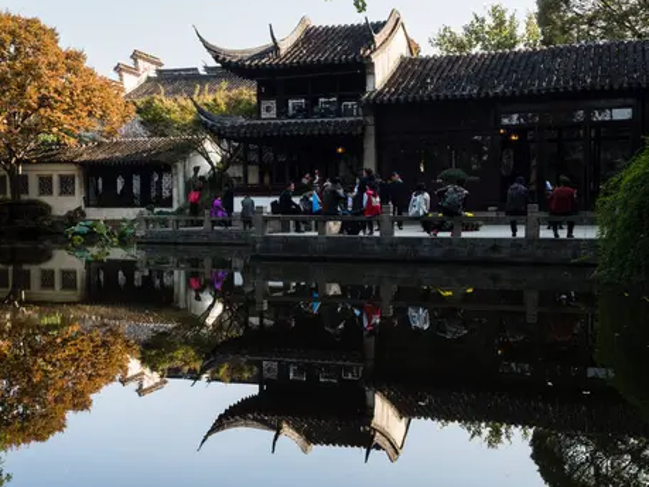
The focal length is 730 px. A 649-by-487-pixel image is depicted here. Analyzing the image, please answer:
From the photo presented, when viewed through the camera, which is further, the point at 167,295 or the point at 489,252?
the point at 489,252

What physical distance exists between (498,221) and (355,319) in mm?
7155

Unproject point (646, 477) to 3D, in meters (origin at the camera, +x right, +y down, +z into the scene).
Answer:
(1.80, 1.31, 4.11)

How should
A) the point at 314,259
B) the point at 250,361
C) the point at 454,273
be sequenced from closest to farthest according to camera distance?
the point at 250,361
the point at 454,273
the point at 314,259

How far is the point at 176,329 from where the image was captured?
8.97m

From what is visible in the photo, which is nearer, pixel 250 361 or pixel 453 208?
pixel 250 361

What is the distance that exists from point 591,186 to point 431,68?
20.9 feet

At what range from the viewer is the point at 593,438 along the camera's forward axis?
4702mm

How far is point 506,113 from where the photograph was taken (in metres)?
21.3

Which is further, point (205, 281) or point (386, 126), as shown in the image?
point (386, 126)

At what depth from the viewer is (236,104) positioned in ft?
103

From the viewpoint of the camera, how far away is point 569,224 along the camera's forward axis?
15.5 meters

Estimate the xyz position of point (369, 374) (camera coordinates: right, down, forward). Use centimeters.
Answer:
(39, 114, 637)

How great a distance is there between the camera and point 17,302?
36.7 ft

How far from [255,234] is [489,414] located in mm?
12808

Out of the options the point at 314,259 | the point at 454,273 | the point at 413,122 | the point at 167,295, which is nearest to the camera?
the point at 167,295

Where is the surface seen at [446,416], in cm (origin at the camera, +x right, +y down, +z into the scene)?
(88, 125, 527)

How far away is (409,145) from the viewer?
22.5m

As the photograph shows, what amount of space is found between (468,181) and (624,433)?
17307 mm

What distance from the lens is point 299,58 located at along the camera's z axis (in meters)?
23.3

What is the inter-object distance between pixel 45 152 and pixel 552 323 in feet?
93.8

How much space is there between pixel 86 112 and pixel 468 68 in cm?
1562

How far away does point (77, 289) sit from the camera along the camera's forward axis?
12913mm
